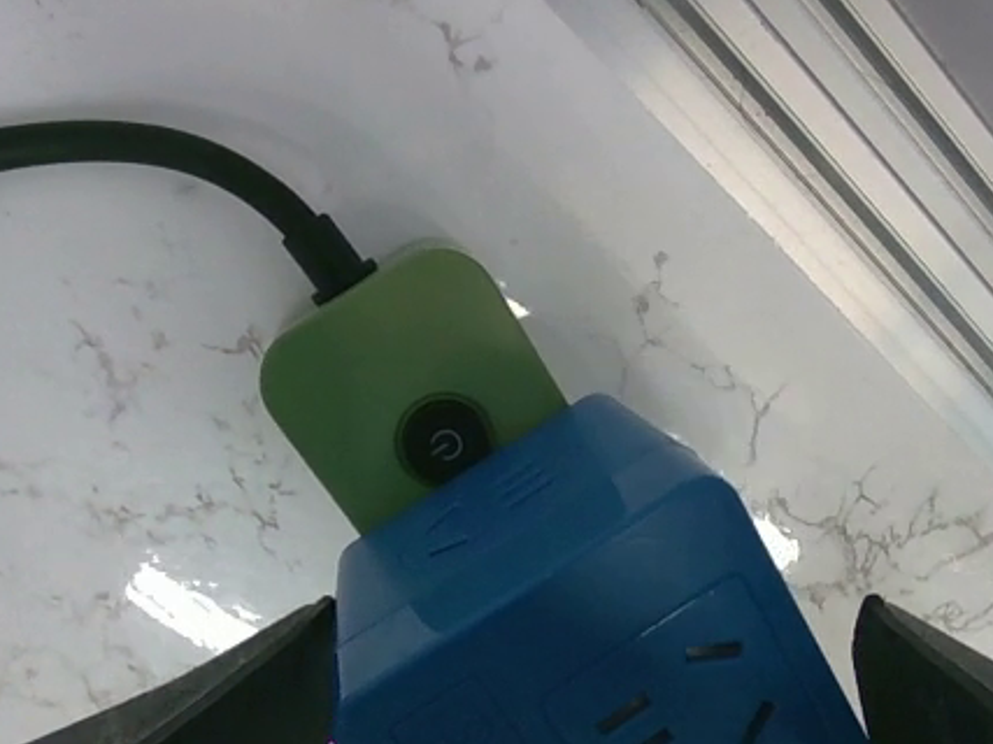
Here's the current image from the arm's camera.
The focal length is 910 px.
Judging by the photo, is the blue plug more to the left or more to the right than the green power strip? Right.
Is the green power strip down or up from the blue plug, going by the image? Up.
